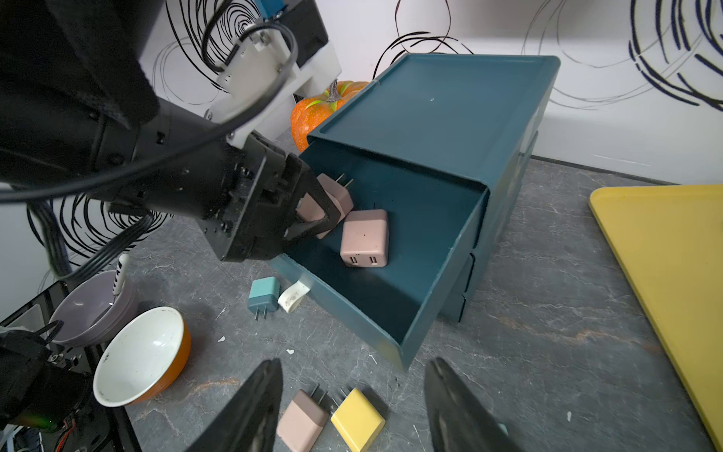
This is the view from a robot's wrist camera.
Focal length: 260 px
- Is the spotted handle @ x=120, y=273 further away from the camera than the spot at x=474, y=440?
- yep
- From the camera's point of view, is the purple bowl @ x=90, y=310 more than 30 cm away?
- yep
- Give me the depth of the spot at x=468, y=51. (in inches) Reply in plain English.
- The spot at x=468, y=51 has a depth from the camera of 20.1 in.
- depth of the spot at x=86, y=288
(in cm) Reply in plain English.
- From where the picture was taken, the spot at x=86, y=288 is about 42.4 cm away.
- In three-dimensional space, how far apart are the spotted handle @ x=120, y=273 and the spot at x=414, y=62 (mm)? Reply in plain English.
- The 3D distance between the spotted handle @ x=120, y=273 and the spot at x=414, y=62 comes to 499 mm.
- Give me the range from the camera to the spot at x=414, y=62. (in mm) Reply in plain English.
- The spot at x=414, y=62 sits 338 mm from the camera.
